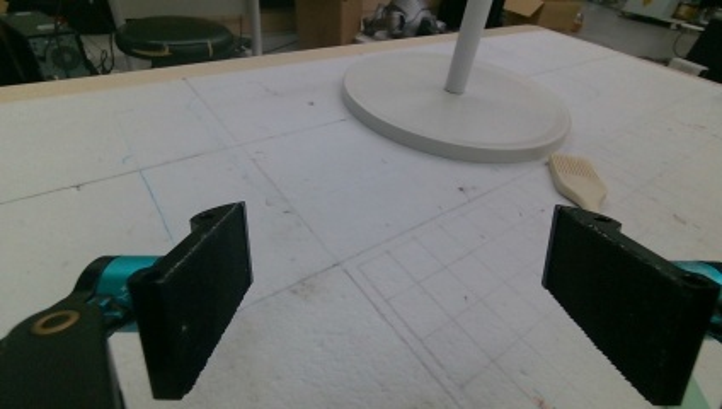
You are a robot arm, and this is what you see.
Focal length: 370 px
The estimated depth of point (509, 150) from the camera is 0.278 meters.
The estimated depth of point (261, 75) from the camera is 0.364 meters.
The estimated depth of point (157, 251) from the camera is 0.180 meters.
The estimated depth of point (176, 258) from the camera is 0.070 meters.
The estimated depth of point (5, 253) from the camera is 0.170 meters.
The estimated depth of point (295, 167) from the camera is 0.249 meters.
